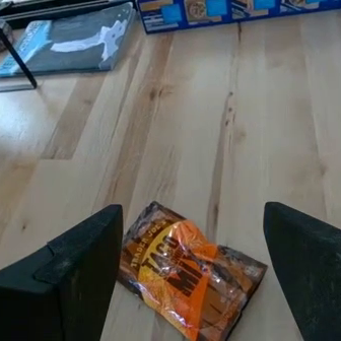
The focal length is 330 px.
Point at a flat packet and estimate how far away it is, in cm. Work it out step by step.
Position in the image: (190, 272)
Edges: (160, 314), (205, 236)
Size in pixels = √((205 − 160)² + (314 − 236)²) = 90 px
True size ≈ 7.1 cm
Distance = focal length × true size ÷ size in pixels = 330 × 7.1 ÷ 90 = 26.0 cm
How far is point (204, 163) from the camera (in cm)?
33.8
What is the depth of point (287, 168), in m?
0.31
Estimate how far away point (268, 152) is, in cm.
32.8
